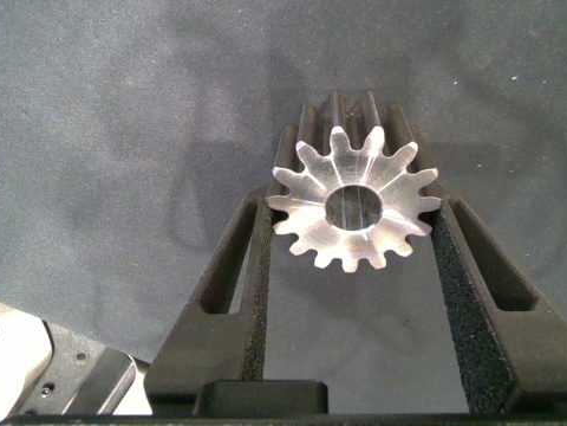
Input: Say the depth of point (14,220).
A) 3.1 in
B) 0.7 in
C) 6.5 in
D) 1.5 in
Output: C) 6.5 in
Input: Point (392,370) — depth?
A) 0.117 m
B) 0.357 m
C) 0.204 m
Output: C) 0.204 m
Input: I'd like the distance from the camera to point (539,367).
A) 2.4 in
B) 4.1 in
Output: A) 2.4 in
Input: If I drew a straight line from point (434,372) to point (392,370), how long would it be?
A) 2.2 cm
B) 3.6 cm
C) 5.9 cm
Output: A) 2.2 cm
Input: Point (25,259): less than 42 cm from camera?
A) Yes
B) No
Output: A) Yes
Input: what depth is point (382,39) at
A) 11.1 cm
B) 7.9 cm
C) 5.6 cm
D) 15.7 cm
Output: A) 11.1 cm
